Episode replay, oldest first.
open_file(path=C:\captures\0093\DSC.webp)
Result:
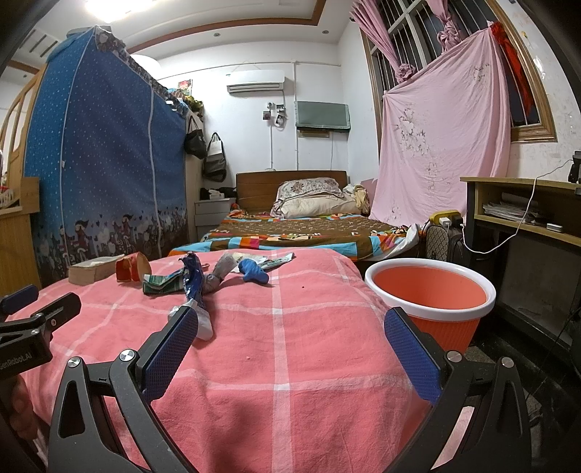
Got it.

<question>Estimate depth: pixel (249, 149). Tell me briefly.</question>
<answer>2.67 m, roughly.</answer>
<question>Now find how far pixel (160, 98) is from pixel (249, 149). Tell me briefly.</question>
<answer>1.51 m</answer>
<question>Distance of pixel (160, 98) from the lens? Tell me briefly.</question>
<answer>1.24 m from the camera.</answer>
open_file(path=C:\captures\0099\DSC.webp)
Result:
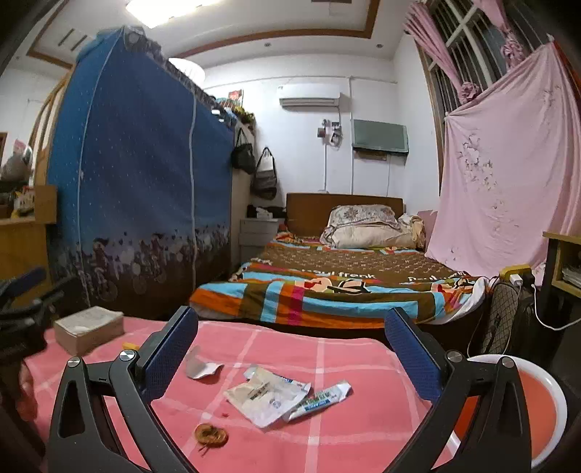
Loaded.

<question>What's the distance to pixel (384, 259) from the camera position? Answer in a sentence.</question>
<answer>I'd estimate 1.48 m.</answer>
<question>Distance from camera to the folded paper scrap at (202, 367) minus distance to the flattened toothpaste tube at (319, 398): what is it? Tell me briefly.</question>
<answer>Looks like 0.06 m.</answer>
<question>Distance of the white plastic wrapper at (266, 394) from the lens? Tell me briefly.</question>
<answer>0.19 m or so.</answer>
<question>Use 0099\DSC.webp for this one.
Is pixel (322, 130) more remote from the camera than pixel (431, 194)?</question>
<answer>Yes.</answer>
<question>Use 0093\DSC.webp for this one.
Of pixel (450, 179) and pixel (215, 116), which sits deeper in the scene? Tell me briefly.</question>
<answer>pixel (215, 116)</answer>
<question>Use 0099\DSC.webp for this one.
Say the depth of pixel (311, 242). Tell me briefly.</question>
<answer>Depth: 2.31 m.</answer>
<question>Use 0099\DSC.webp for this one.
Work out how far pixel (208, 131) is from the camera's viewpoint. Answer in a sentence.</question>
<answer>It's about 1.42 m away.</answer>
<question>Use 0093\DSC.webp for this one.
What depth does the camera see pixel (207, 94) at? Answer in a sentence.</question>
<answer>That's 2.45 m.</answer>
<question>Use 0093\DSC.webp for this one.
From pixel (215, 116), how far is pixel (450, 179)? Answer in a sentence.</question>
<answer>That's roughly 2.78 m.</answer>
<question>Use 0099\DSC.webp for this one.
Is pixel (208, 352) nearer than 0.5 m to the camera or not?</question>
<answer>Yes.</answer>
